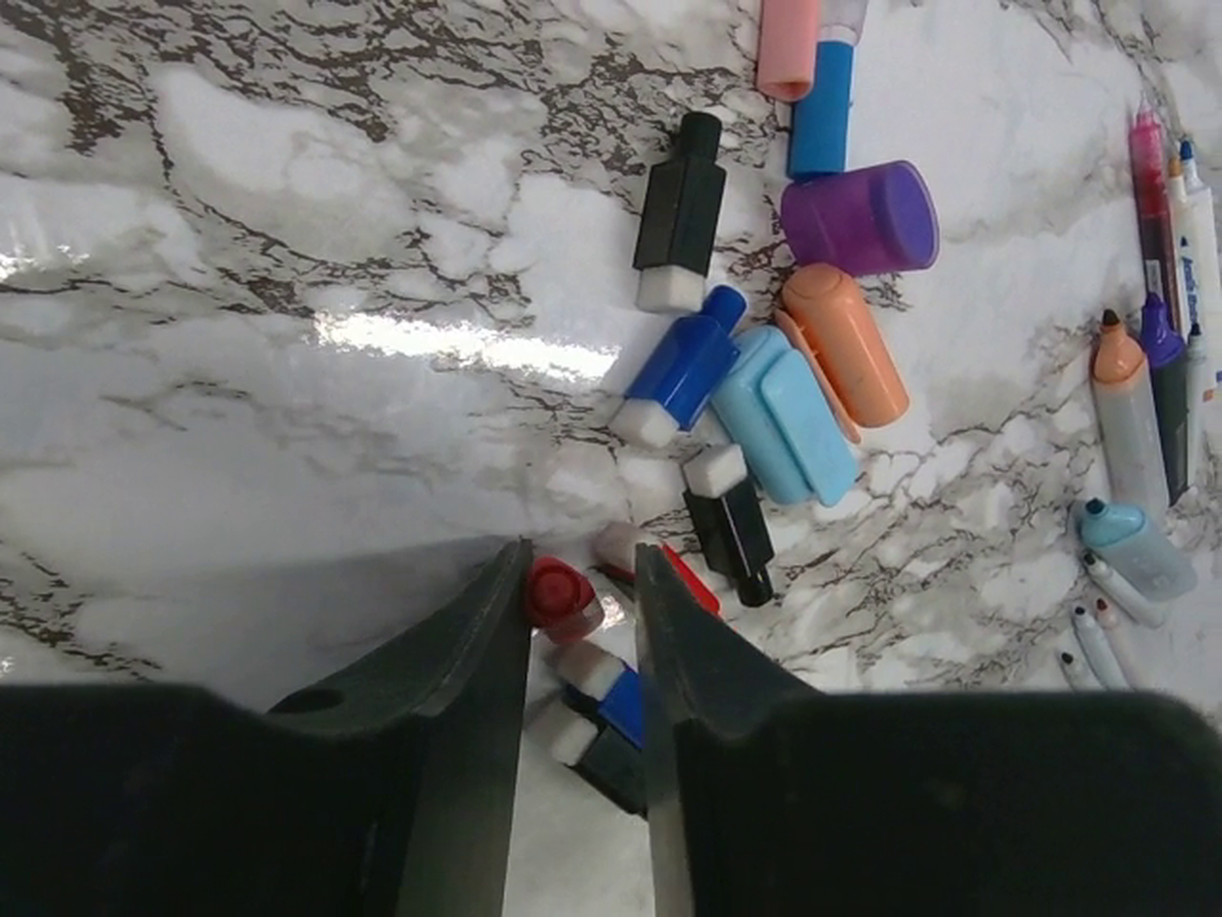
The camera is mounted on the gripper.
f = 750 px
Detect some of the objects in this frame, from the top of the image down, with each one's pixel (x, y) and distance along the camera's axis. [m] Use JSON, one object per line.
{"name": "pink marker cap", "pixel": [789, 29], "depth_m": 0.167}
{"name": "blue marker cap", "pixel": [820, 121], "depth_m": 0.173}
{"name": "pink pen", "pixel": [1146, 134], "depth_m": 0.279}
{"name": "black marker cap", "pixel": [680, 211], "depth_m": 0.152}
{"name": "purple cap", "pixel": [881, 218], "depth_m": 0.163}
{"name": "orange highlighter", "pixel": [823, 314], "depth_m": 0.171}
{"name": "purple cap", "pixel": [1159, 341], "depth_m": 0.290}
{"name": "blue marker cap", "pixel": [676, 383], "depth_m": 0.156}
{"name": "blue marker cap", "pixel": [772, 404], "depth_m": 0.165}
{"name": "black marker cap", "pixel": [730, 528], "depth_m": 0.171}
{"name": "white pen", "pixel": [1152, 614], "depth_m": 0.332}
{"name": "white pen", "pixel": [1112, 621], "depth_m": 0.312}
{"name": "white pen", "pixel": [1093, 640], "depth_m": 0.304}
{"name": "black marker cap", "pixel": [611, 763], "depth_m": 0.158}

